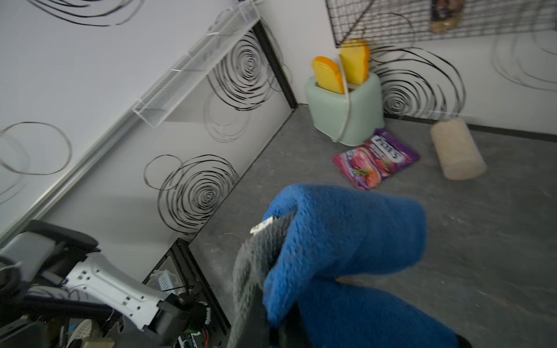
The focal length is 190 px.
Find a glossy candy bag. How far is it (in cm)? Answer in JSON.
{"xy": [368, 163], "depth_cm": 50.7}
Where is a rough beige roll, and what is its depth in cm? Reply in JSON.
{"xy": [463, 164], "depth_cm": 39.2}
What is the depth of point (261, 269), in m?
0.07
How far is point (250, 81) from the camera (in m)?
0.76
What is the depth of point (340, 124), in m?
0.54
